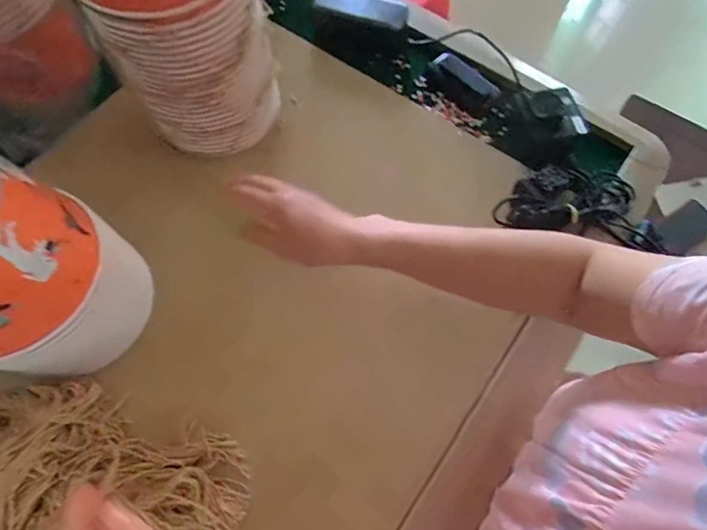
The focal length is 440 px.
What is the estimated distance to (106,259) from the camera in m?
0.44

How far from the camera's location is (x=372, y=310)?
0.48 meters

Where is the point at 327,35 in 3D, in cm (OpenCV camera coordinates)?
(-3.7, -33.3, 64.4)

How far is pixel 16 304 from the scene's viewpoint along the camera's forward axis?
32.7cm

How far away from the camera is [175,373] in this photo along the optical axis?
1.552 feet

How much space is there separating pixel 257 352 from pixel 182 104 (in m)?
0.28

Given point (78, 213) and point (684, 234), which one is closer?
point (78, 213)

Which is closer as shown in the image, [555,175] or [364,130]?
[555,175]

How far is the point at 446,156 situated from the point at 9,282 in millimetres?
512

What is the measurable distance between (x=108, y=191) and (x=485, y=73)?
1.744ft

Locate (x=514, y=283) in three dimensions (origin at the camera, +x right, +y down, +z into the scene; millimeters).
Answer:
(141, 16, 387)

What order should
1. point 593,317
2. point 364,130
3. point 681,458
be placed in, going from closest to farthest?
point 681,458 → point 593,317 → point 364,130

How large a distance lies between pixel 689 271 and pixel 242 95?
0.45 metres

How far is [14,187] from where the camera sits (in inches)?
12.40

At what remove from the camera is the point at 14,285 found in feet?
1.04

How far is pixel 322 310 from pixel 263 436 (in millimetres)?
149

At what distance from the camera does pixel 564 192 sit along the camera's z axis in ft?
1.71

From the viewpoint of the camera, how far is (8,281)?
31.3 centimetres

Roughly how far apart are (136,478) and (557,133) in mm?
595

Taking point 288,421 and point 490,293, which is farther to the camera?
point 288,421

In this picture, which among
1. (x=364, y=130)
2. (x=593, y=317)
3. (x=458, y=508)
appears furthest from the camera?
(x=364, y=130)

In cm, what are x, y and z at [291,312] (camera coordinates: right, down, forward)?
(-6.9, 5.3, 49.5)

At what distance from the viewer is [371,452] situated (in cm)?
47.5
